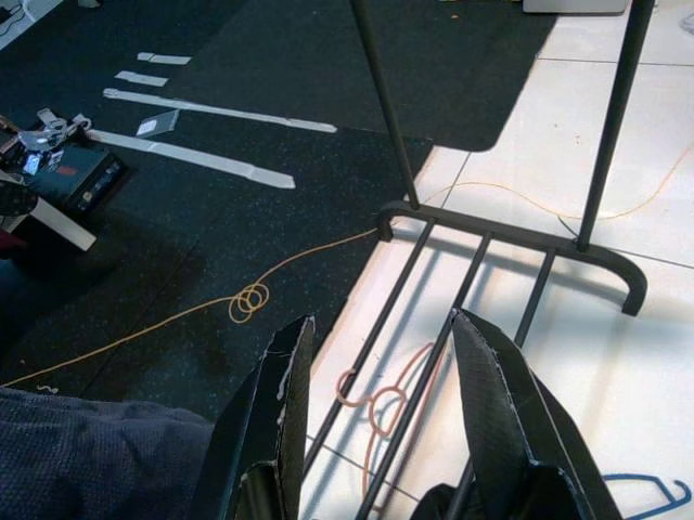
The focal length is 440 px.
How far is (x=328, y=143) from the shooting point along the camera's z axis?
1.109 meters

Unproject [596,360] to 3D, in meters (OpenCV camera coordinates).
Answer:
(0.378, 0.156, 0.680)

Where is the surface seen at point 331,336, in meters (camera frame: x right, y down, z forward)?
(-0.040, 0.144, 0.830)

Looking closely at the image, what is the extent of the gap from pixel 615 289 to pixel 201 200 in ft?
3.066

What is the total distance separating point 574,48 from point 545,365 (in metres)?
0.822

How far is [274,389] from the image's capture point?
0.081m

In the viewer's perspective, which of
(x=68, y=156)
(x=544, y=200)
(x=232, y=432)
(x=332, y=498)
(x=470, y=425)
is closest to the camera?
(x=232, y=432)

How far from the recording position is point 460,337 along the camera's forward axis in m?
0.107

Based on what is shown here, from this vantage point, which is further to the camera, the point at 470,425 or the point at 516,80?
the point at 516,80

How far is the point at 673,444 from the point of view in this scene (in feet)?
1.960

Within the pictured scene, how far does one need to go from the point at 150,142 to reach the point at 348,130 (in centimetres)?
63.7

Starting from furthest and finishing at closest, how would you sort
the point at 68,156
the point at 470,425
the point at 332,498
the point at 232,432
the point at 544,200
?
the point at 68,156 > the point at 544,200 > the point at 332,498 > the point at 470,425 > the point at 232,432

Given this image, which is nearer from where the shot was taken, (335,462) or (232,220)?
(335,462)

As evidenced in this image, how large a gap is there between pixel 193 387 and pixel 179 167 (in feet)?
2.145

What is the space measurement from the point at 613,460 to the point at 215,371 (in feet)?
2.203

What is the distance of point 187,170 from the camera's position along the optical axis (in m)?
1.204

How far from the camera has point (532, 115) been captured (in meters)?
0.995

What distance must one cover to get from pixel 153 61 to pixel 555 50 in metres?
1.340

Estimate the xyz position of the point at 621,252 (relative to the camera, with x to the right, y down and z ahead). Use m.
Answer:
(0.468, -0.012, 0.765)

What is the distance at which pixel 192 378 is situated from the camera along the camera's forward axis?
85.3 centimetres

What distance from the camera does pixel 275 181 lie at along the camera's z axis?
1088 mm

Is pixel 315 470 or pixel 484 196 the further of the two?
pixel 484 196

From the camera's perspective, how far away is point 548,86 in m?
1.032
